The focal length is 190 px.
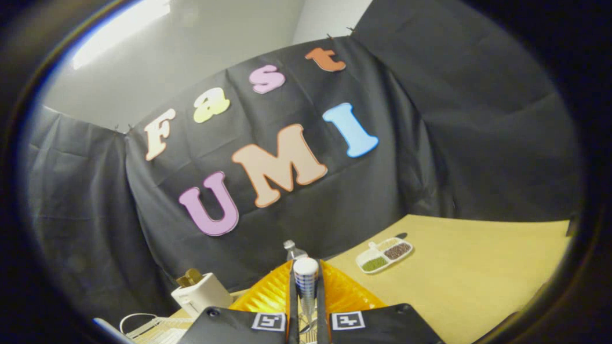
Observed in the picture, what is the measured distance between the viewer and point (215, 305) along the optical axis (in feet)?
1.209

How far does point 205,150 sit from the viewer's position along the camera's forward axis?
0.848m

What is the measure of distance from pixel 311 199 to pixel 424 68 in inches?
34.14

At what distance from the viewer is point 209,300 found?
36.4 cm

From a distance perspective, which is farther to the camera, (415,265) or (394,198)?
(394,198)

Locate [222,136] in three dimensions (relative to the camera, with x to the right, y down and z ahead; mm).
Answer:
(-405, -203, 855)

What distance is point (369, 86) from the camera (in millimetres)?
834

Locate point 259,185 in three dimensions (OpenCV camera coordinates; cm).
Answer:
(-19.9, 6.1, 79.1)

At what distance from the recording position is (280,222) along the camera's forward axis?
768mm

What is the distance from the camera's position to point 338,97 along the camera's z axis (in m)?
0.850

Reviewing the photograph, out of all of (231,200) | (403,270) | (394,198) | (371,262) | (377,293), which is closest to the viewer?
(377,293)

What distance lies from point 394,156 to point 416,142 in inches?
6.06

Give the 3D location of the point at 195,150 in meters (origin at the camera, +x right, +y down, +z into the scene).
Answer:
(-0.564, -0.136, 0.853)

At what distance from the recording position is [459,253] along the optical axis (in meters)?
0.275

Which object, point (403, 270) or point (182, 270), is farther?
point (182, 270)

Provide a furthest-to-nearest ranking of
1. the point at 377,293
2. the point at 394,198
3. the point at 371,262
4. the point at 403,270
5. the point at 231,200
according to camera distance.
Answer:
the point at 231,200 > the point at 394,198 > the point at 371,262 > the point at 403,270 > the point at 377,293

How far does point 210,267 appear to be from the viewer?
74.0 centimetres

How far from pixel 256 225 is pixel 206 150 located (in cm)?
48.7

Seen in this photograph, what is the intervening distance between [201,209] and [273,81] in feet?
2.720

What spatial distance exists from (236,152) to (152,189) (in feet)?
1.961

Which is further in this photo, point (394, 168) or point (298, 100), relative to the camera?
point (298, 100)

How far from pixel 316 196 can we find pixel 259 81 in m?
0.771

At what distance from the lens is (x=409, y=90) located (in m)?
0.765
